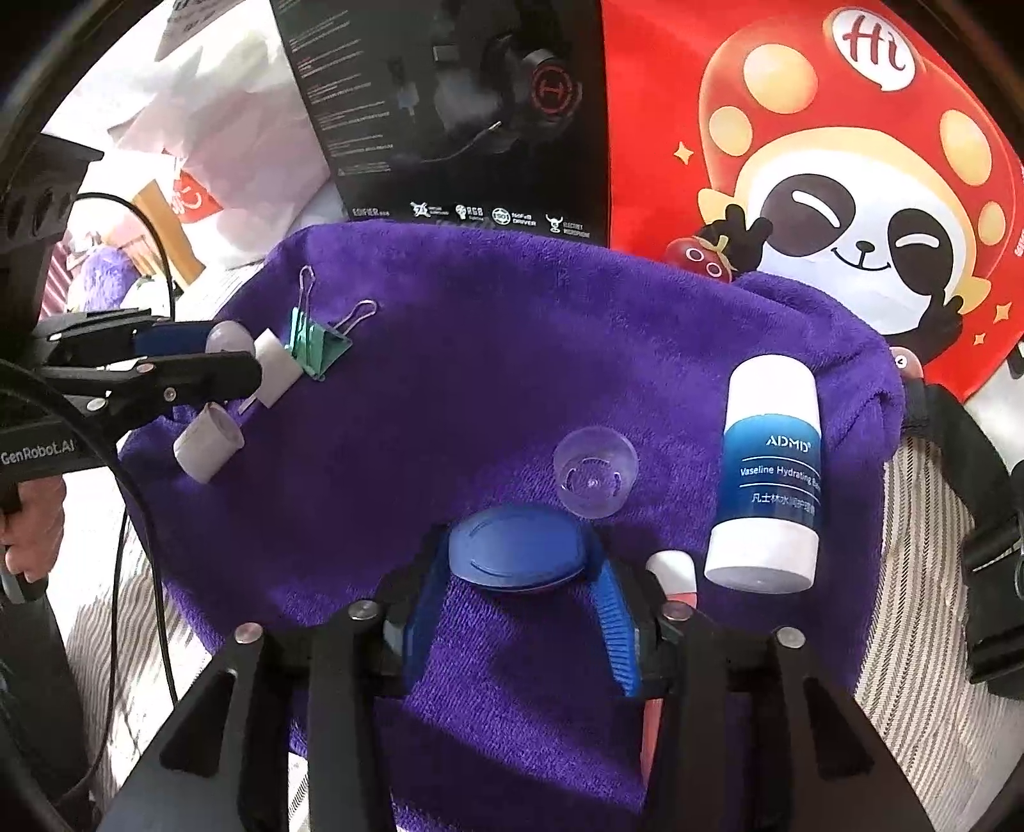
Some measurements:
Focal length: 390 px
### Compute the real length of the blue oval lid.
Roughly 36 millimeters.

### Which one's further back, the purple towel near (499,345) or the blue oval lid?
The purple towel.

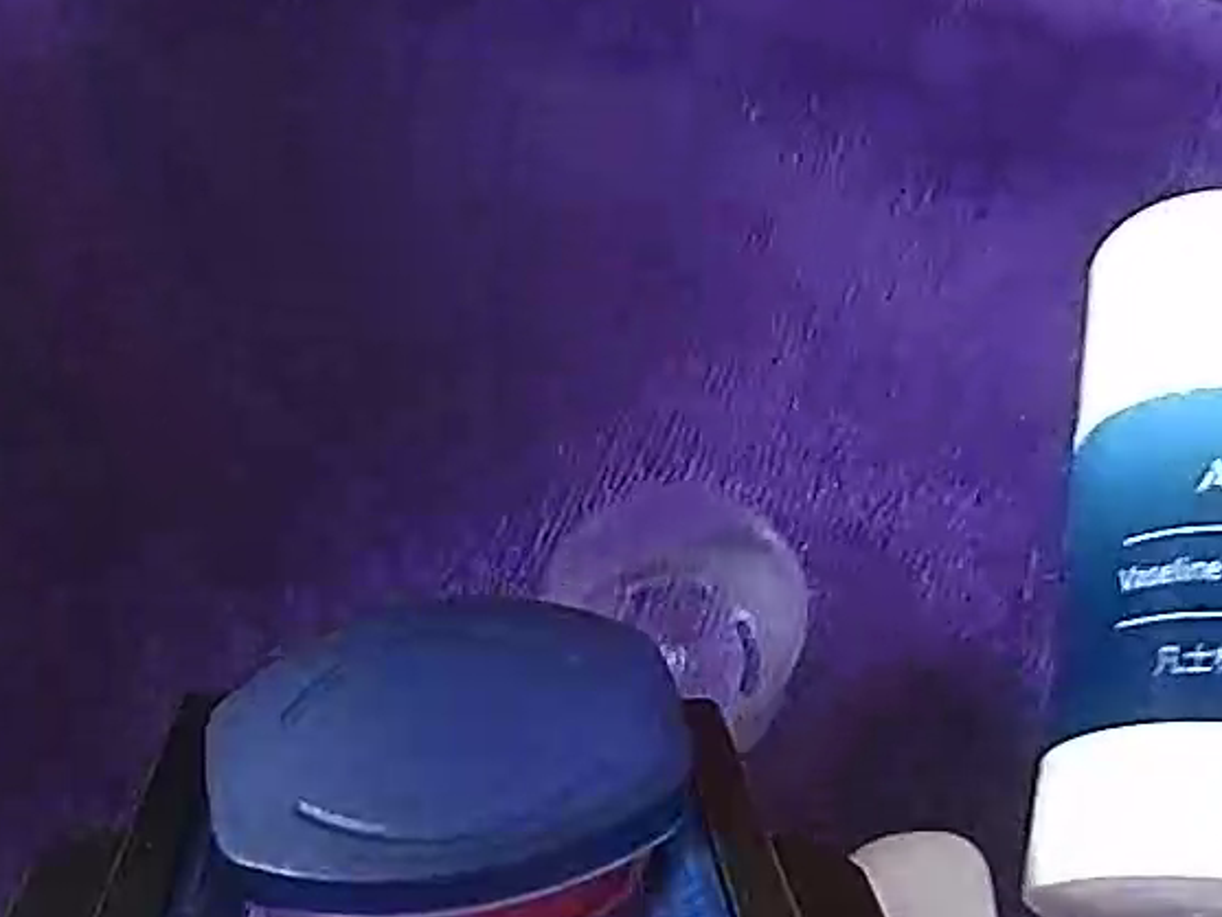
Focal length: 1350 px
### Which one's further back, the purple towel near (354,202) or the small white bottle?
The purple towel.

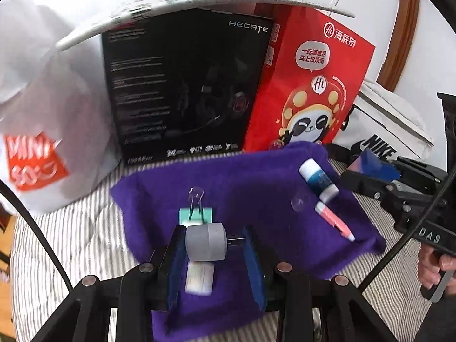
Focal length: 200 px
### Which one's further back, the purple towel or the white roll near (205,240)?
The purple towel.

